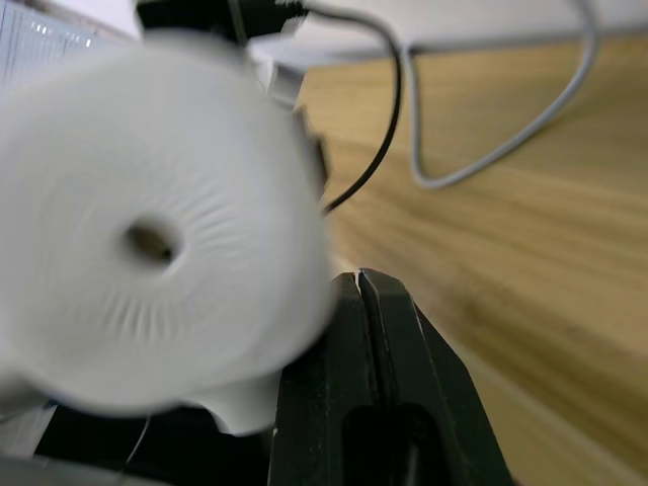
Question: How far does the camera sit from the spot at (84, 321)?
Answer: 6.4 centimeters.

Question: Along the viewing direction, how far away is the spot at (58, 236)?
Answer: 6.5 centimeters.

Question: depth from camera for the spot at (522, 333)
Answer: 25.9 centimeters.

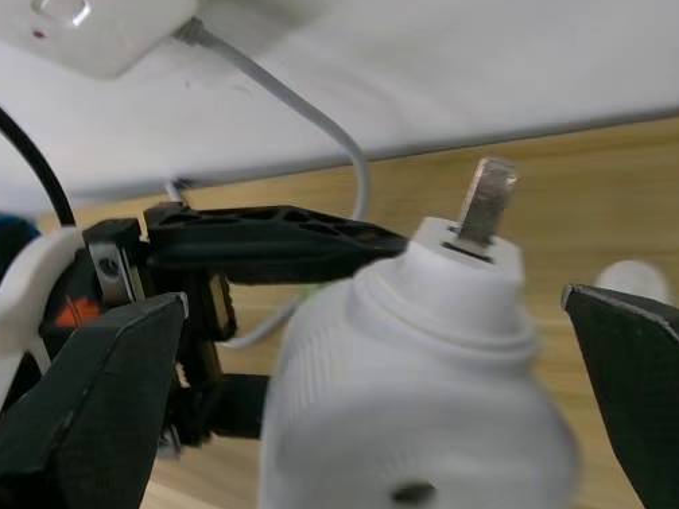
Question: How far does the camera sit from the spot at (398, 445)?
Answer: 8.9 centimeters.

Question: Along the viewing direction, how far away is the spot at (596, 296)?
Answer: 9.5 centimeters.

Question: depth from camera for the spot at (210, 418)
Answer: 16.1 centimeters.

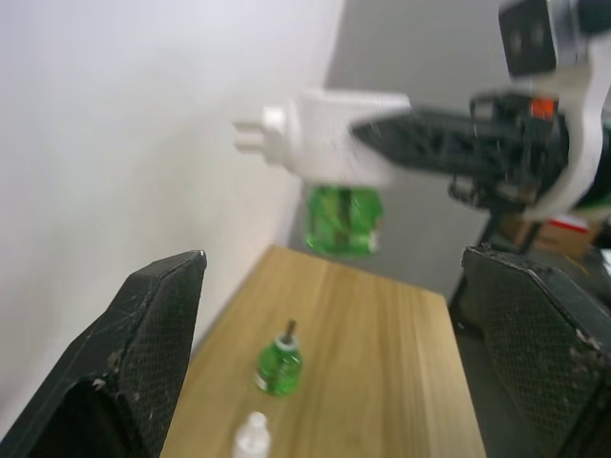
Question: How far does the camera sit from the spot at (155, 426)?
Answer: 6.9 centimeters.

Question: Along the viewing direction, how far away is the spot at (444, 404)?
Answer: 36.5 centimeters.

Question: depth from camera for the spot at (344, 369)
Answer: 37.9 centimeters.

